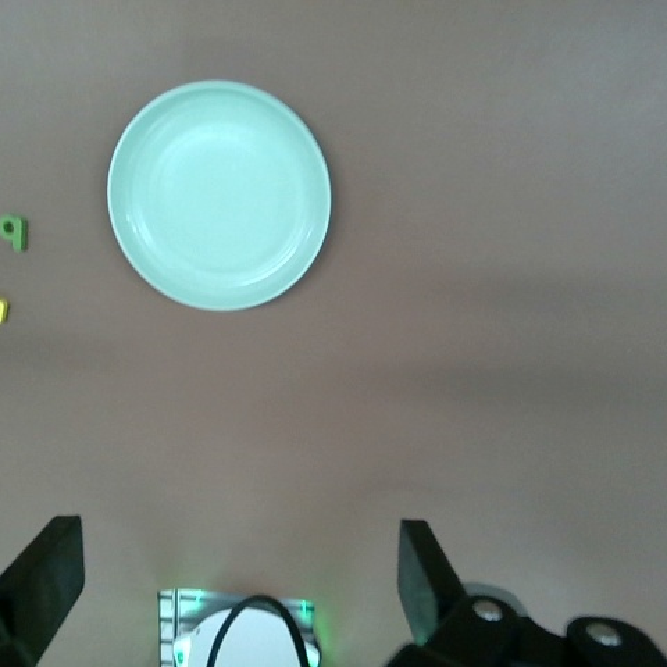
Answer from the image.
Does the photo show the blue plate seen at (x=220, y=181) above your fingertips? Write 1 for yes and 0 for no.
1
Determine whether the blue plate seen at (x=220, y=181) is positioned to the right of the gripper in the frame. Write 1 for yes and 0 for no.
0
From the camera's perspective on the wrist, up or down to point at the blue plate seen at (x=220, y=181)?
Up
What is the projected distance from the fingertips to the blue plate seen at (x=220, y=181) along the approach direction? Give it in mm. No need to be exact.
About 347 millimetres
